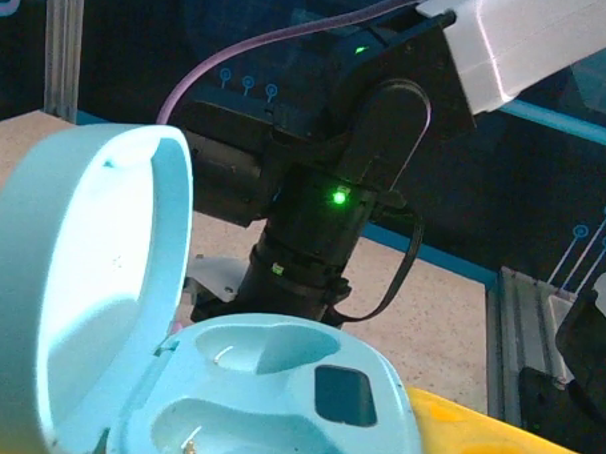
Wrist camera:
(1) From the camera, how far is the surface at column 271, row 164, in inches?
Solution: Around 11.2 in.
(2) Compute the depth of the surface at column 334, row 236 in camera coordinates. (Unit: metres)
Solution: 0.298 m or so.
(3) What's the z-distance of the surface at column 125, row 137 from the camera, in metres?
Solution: Around 0.069 m.
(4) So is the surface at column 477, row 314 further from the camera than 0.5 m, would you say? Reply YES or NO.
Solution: YES.
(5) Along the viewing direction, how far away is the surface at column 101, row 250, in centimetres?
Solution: It's roughly 8.2 cm from the lens.
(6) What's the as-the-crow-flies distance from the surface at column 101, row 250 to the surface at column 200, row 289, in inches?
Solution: Around 10.4 in, point to point.
